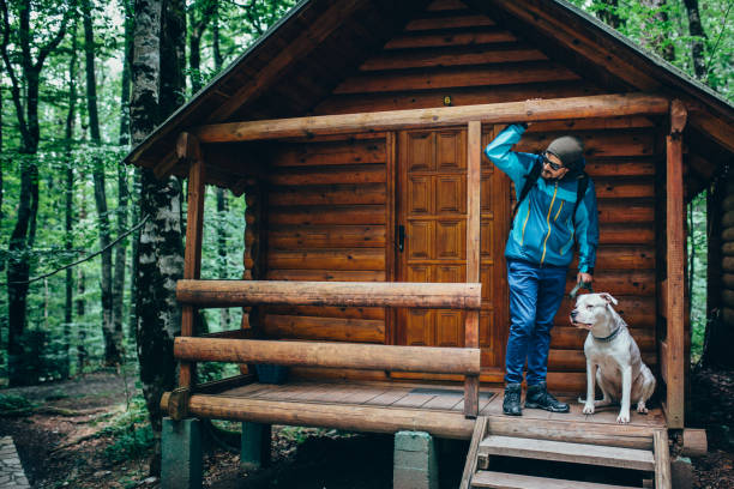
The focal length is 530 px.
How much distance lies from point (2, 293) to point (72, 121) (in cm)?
580

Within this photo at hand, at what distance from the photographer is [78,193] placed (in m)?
19.6

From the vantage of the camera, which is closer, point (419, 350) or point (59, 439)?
point (419, 350)

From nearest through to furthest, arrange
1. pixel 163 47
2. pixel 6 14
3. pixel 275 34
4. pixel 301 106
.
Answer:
1. pixel 275 34
2. pixel 301 106
3. pixel 163 47
4. pixel 6 14

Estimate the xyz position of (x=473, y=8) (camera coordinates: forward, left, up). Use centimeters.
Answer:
(582, -116, 258)

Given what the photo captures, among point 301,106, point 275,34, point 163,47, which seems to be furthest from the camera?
point 163,47

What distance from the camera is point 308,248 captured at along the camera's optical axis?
20.9 ft

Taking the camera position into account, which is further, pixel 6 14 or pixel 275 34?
pixel 6 14

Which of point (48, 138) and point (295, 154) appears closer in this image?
point (295, 154)

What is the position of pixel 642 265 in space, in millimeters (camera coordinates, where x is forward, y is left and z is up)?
(5383, -2789, -213)

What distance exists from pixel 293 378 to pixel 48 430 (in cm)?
539

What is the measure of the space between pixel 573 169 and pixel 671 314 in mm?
1366

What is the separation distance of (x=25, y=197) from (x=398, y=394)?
36.6 ft

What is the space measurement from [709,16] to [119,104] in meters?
17.1

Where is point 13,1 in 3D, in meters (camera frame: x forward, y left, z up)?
(10.85, 7.21, 4.96)

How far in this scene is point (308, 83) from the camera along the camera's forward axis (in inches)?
230

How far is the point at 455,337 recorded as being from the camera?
5809mm

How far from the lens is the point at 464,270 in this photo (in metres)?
5.79

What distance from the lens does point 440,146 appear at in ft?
19.6

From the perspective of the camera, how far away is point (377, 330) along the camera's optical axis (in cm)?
598

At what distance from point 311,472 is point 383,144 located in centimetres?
382

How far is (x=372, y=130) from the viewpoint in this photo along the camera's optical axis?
15.5ft

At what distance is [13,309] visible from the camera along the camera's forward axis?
12.2 m
